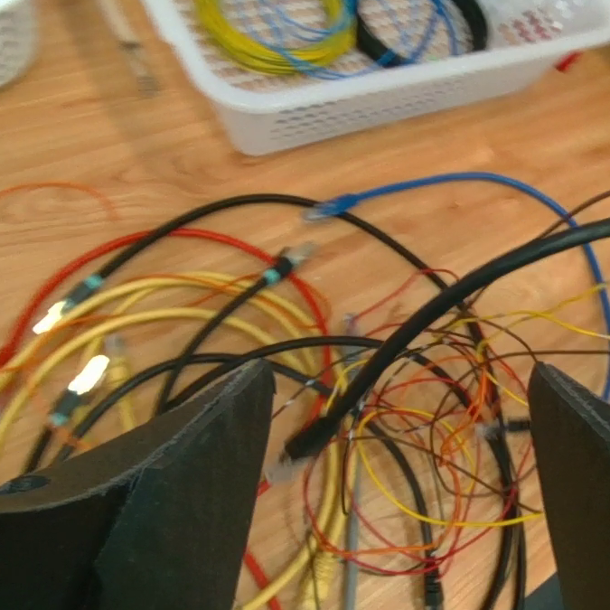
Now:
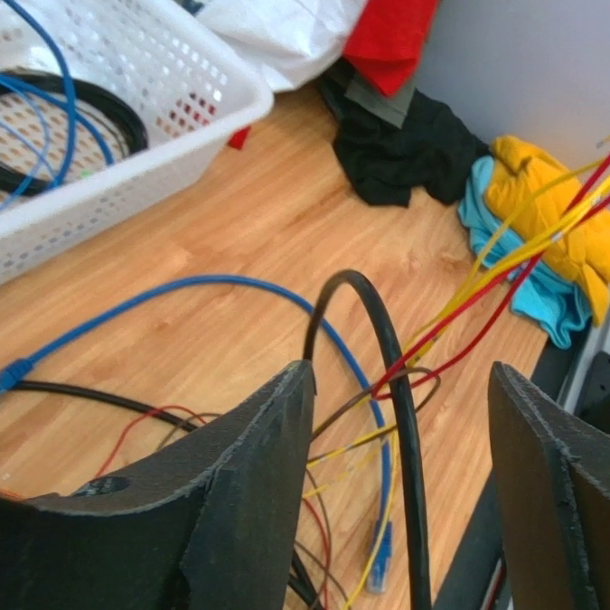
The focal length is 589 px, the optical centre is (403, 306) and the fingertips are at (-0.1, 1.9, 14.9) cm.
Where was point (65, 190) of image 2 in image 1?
[415, 68]
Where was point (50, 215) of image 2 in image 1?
[399, 86]
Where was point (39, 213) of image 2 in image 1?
[392, 82]
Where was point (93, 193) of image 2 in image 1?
[435, 77]
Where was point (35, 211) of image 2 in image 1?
[390, 80]
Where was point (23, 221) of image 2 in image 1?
[380, 86]
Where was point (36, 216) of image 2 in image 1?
[389, 84]
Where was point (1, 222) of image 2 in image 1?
[364, 82]
